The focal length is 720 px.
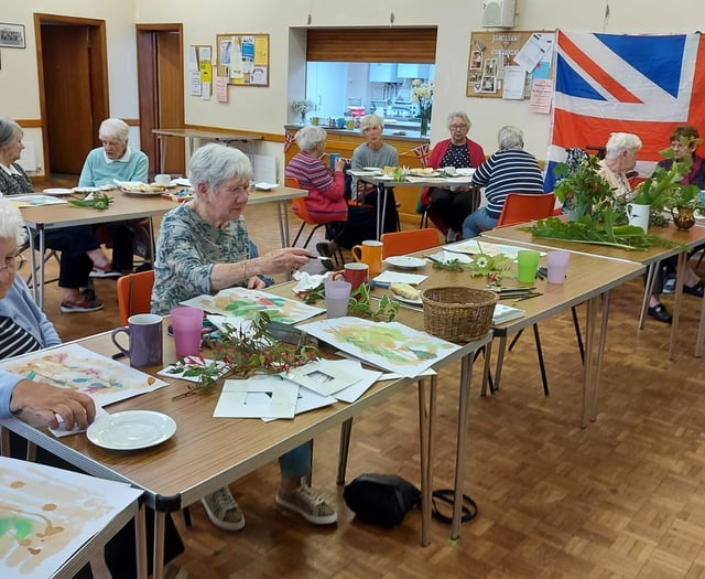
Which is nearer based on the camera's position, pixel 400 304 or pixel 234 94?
pixel 400 304

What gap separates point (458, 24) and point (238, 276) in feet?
18.3

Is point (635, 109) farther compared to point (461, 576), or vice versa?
point (635, 109)

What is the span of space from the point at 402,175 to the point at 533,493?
3.21m

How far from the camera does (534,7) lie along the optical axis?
21.2ft

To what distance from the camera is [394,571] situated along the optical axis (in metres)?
2.09

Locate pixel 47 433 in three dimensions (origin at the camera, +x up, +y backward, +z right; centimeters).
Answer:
(-26, -132, -55)

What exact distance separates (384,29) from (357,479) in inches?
246

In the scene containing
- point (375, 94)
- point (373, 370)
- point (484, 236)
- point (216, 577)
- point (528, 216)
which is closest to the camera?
point (373, 370)

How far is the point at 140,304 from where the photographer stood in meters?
2.33

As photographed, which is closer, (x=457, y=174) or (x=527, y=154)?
(x=527, y=154)

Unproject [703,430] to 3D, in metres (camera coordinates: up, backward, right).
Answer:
(-0.61, -3.13, 1.51)

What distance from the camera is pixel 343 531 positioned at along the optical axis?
2277 mm

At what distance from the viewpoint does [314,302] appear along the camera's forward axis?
216 centimetres

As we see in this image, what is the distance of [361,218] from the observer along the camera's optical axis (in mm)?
5668

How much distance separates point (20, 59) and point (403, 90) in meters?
4.70

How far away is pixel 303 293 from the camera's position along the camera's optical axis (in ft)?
7.29

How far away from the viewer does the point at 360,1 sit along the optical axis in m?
7.57

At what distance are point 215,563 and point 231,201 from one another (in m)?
1.11

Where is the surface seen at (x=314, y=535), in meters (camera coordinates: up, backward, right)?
(-0.76, -2.25, -0.12)

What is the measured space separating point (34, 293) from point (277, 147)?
524cm

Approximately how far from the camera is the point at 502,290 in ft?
7.82

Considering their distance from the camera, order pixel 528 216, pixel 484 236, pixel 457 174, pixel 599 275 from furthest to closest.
pixel 457 174 → pixel 528 216 → pixel 484 236 → pixel 599 275
